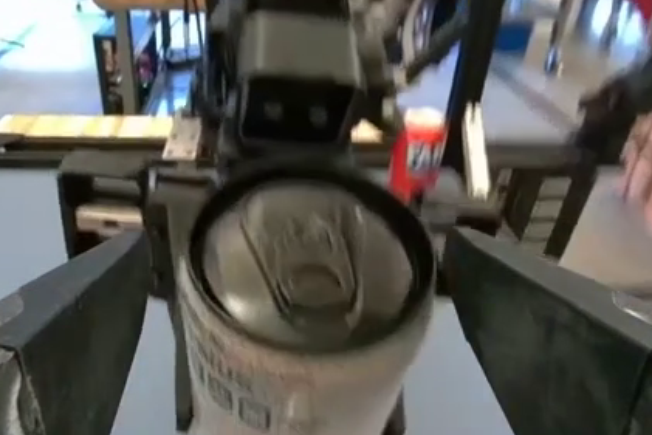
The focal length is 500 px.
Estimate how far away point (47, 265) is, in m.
0.592
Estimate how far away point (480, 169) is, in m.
0.741
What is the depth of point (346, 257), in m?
0.118
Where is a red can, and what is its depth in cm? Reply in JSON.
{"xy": [418, 147], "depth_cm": 66.8}
